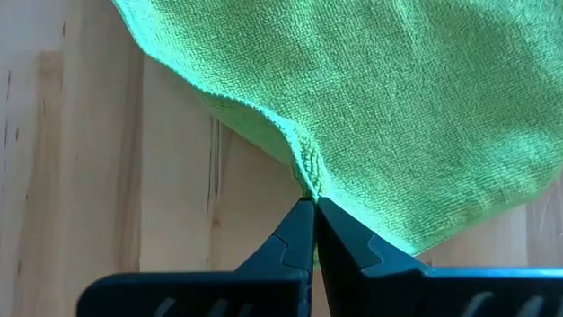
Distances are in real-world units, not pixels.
- The point at (206, 110) from the point at (365, 111), distance?
- 88 mm
- what is distance of the point at (517, 183) to the camera
- 154 mm
- How far is the point at (206, 110) from me, looking through this camera?
- 164 mm
- the depth at the point at (365, 111)?
- 158 mm
